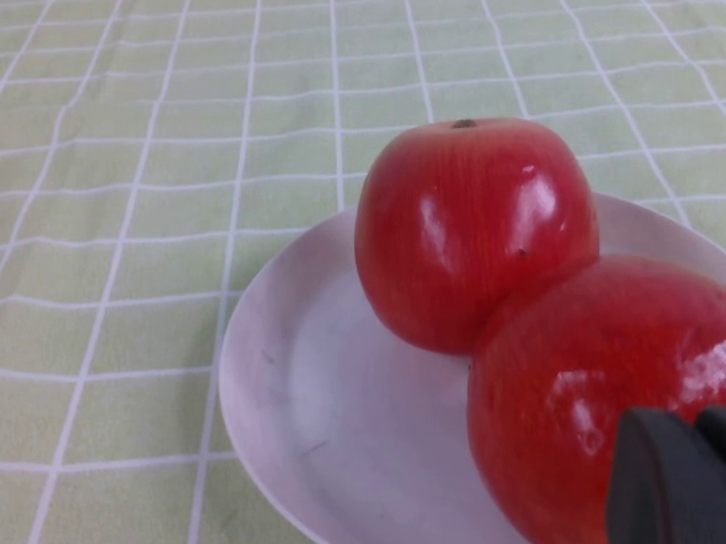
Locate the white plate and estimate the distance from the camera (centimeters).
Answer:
(333,422), 27.0 centimeters

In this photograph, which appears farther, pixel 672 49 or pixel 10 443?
pixel 672 49

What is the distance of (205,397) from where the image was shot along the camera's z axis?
285 mm

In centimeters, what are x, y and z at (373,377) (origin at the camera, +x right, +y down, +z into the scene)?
(0.4, 3.7, 28.3)

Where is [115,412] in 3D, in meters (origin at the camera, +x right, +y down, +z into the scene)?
(-0.086, 0.049, 0.282)

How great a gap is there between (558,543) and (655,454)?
0.359 ft

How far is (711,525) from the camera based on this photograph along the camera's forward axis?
0.258 ft

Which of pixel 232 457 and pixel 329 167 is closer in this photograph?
pixel 232 457

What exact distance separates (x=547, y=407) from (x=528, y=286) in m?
0.04

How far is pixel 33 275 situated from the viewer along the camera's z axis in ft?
1.12

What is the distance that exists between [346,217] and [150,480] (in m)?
0.13

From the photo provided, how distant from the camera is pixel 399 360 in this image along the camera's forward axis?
0.946 feet

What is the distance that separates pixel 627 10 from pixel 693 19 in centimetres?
3.9

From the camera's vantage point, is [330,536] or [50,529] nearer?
[330,536]

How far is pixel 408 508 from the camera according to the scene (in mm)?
243

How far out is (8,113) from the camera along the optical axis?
1.478 feet

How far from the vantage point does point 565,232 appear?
0.775 ft

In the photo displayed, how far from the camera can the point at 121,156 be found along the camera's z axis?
41.0 centimetres
